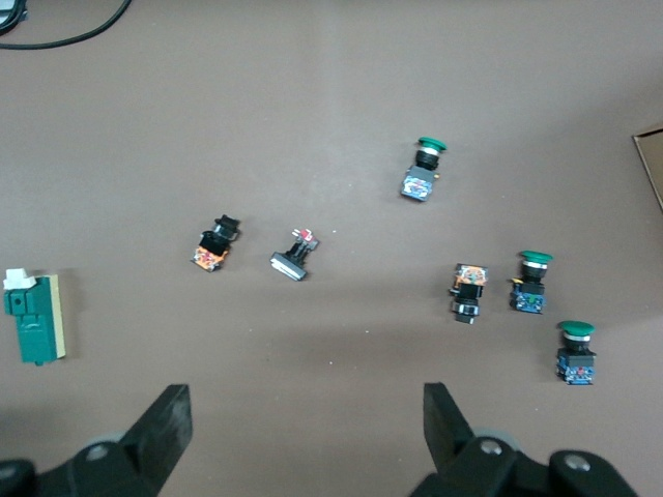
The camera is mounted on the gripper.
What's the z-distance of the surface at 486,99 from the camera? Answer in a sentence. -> The depth is 52.7 cm.
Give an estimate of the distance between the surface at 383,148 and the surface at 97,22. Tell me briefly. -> Just about 43.5 cm.
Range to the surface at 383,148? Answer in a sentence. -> The surface at 383,148 sits about 53.9 cm away.
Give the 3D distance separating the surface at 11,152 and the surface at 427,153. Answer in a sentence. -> It comes to 58.5 cm.
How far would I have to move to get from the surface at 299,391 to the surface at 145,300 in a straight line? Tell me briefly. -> Somewhere around 25.6 cm.
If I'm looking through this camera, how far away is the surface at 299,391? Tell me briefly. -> Roughly 56.7 cm from the viewpoint.
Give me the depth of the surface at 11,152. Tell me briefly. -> Approximately 57.0 cm.
